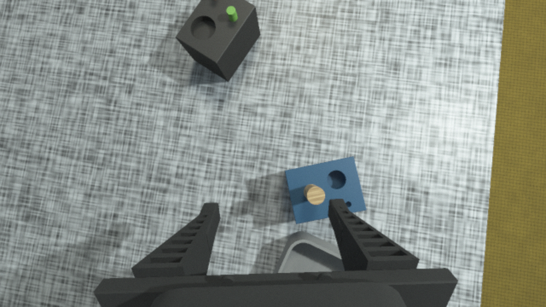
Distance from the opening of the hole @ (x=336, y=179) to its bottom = 1 centimetre
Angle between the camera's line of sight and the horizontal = 85°
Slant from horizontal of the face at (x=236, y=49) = 90°
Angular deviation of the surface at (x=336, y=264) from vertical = 90°
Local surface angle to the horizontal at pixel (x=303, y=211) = 0°
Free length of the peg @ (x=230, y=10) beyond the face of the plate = 1 centimetre
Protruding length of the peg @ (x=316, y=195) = 3 centimetres
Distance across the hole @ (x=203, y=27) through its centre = 2 centimetres
